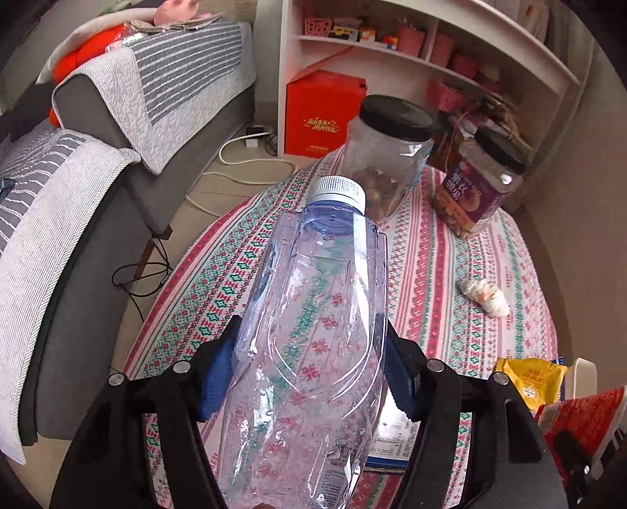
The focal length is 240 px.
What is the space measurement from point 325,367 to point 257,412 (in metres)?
0.03

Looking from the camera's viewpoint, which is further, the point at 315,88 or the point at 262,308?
the point at 315,88

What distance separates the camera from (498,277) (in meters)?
0.30

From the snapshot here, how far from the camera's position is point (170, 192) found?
566 millimetres

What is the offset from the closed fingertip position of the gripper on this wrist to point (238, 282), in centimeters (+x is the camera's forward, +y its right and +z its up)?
(14.1, -8.1, 0.7)

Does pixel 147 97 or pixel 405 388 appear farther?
pixel 147 97

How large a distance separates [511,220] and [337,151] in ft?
1.40

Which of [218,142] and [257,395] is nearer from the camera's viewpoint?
[257,395]

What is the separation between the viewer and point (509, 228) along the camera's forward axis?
14.46 inches

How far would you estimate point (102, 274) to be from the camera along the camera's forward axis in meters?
0.36

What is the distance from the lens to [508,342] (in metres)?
0.24

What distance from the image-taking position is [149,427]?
0.16 m

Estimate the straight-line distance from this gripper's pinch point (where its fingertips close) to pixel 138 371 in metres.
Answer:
0.21

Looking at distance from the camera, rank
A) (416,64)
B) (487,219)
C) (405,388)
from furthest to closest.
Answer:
(416,64)
(487,219)
(405,388)

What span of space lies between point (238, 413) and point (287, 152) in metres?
0.91

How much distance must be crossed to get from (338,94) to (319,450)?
33.50 inches

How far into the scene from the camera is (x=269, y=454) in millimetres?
68

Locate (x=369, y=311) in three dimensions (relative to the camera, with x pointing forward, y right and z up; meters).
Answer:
(0.091, 0.024, -0.020)

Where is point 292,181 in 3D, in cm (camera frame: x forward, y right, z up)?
(38.9, -2.7, 12.9)

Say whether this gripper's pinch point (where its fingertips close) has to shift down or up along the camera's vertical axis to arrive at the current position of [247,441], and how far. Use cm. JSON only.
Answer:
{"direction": "down", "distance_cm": 3.6}

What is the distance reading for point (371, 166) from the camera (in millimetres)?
275

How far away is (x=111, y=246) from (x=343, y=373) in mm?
536

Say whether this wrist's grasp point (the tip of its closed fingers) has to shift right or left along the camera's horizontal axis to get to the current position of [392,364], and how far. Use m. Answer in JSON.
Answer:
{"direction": "right", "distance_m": 0.033}

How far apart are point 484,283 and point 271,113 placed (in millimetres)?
1099

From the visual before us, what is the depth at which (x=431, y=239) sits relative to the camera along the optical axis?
32.7cm

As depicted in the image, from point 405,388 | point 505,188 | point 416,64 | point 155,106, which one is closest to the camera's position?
point 405,388

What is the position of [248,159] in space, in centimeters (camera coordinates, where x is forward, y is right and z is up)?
(83.5, -22.7, 37.4)
